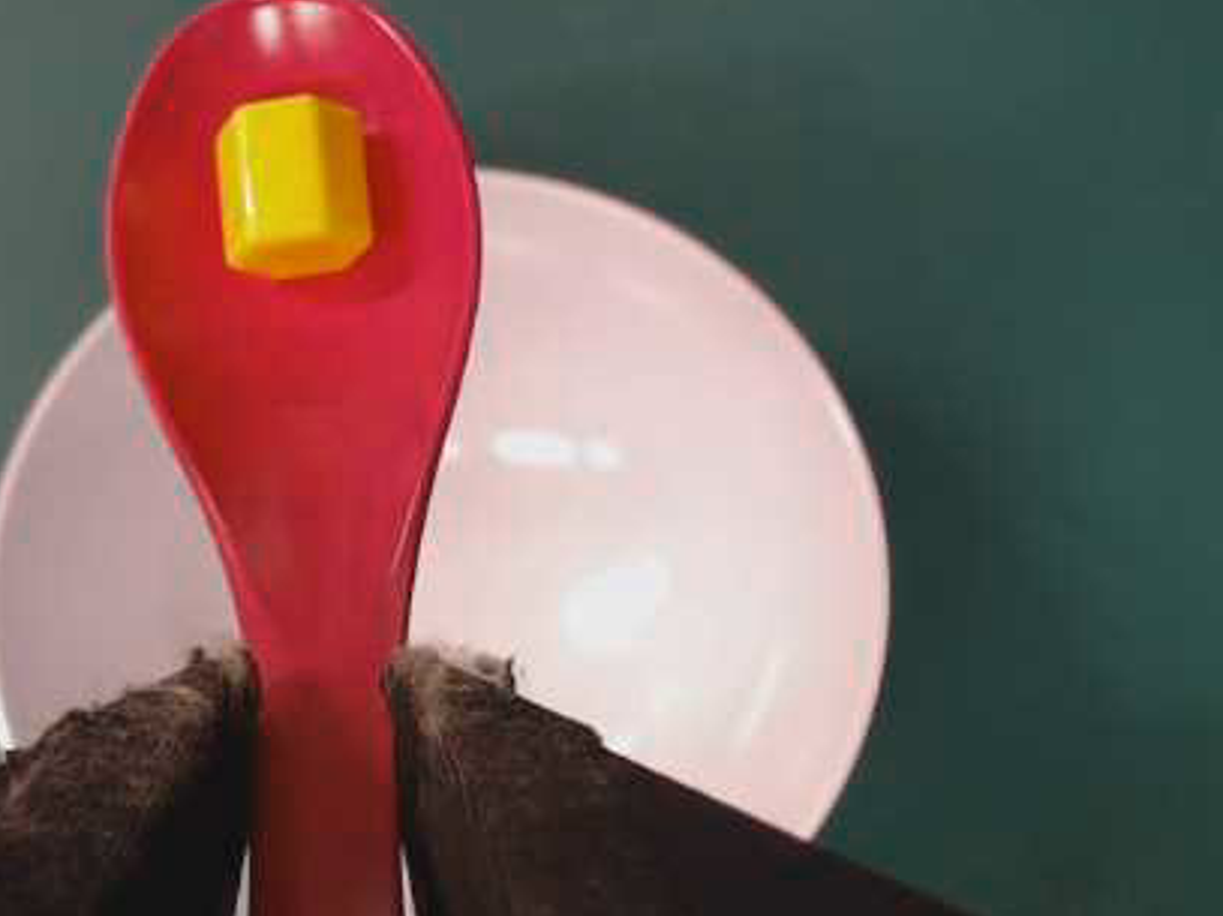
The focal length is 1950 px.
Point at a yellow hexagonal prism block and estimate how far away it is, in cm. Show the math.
Pixel: (298, 187)
Endpoints: (286, 98), (302, 278)
Apparent size = sqrt((302 - 286)^2 + (278 - 98)^2) = 181 px
True size: about 1.4 cm
Depth = focal length * true size / apparent size = 1950 * 1.4 / 181 = 15.1 cm
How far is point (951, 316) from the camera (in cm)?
40.3
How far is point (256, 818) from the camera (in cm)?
14.1
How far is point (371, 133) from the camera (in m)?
0.161
